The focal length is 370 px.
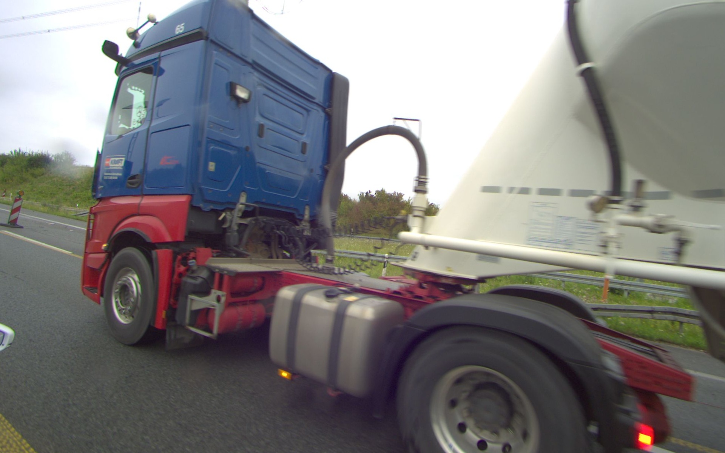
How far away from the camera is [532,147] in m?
2.91

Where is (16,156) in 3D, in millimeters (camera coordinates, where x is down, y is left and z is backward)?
(-14314, 64910, -69444)

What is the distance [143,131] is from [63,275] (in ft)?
15.6

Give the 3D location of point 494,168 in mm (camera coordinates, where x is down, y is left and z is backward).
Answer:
(-513, -1023, -2929)

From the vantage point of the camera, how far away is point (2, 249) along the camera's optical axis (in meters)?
9.29

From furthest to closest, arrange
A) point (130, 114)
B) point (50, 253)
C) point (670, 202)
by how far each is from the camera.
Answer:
point (50, 253)
point (130, 114)
point (670, 202)

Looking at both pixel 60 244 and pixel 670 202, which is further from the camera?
pixel 60 244

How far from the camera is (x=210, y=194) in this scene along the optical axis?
11.4ft

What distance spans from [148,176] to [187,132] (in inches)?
29.1

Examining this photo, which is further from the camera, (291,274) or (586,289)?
(291,274)

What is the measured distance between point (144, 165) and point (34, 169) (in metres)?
79.0

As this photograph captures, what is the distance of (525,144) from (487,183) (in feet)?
1.37

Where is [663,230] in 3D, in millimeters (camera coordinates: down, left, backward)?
(-31, -1697, -2113)

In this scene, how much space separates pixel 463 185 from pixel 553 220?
826mm

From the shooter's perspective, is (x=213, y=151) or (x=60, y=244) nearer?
(x=213, y=151)

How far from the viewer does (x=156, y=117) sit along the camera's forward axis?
405 centimetres

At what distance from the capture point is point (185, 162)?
367cm

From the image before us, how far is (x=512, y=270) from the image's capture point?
9.23 ft

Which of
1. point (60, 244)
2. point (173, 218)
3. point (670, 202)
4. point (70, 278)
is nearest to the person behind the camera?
point (670, 202)

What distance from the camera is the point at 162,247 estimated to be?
4416 millimetres

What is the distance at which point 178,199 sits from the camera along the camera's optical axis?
370 centimetres

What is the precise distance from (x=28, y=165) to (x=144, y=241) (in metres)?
79.9

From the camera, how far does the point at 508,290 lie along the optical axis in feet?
9.65
